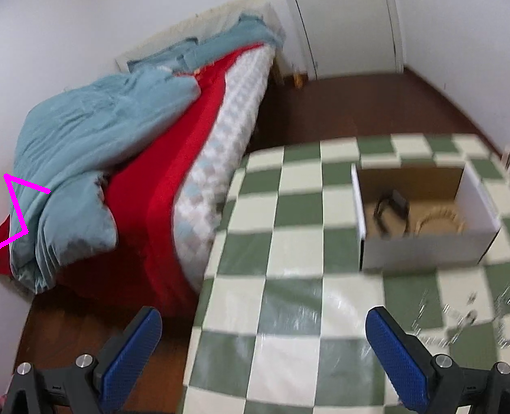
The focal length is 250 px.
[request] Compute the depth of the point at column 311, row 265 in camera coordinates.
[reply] That's 31.3cm.
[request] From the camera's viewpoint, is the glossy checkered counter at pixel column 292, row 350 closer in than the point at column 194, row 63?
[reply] Yes
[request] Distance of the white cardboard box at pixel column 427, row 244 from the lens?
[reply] Around 22.3cm.
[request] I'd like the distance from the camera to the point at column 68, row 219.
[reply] Approximately 40.0cm.
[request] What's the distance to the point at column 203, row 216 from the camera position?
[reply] Roughly 44.8cm from the viewpoint.
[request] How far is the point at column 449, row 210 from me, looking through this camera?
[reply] Depth: 29.5cm.
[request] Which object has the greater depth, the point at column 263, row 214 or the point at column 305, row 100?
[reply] That would be the point at column 305, row 100.
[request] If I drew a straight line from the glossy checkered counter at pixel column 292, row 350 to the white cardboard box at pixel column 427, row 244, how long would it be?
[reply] It's about 19.1cm.
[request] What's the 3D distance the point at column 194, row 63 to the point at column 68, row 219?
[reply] 165.8cm
